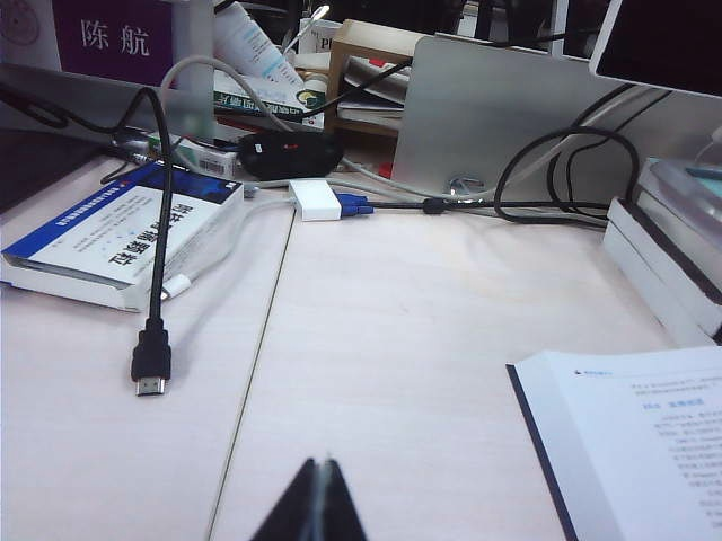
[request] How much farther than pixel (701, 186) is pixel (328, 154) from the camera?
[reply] 11.6 centimetres, approximately.
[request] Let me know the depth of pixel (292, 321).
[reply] 35.7 centimetres, roughly.
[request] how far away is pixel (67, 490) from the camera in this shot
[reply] About 23.2 centimetres from the camera.
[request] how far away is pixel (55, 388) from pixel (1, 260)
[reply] approx 11.6 centimetres
